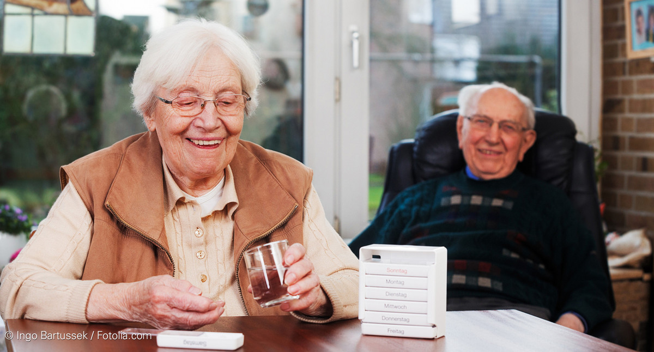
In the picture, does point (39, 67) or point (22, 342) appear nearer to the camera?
point (22, 342)

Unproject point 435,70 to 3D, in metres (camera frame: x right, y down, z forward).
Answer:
(0.53, -0.52, 3.14)

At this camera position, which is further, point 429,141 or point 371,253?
point 429,141

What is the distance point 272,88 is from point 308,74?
0.18m

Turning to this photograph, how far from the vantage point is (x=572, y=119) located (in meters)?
3.25

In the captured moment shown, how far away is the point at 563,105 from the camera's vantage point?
3270mm

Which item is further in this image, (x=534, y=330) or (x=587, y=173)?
(x=587, y=173)

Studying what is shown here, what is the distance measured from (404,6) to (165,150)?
1809mm

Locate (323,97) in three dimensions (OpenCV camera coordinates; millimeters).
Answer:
(-17, -368, 3004)

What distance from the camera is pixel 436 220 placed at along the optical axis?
96.1 inches

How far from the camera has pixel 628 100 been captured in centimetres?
313

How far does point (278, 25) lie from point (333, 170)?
73 centimetres

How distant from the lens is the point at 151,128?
5.47ft

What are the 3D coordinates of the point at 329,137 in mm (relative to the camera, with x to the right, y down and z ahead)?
(14, -182, 3027)

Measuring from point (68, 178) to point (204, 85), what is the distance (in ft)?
1.29

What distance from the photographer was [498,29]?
3191 mm

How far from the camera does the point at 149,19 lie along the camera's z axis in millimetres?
2863

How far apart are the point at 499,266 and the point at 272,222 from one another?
3.39ft

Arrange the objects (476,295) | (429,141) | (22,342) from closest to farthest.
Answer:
(22,342) → (476,295) → (429,141)

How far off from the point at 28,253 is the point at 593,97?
111 inches

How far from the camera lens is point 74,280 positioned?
131cm

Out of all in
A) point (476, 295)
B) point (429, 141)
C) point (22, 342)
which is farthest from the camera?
point (429, 141)

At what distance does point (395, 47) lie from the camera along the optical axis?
3.08 metres
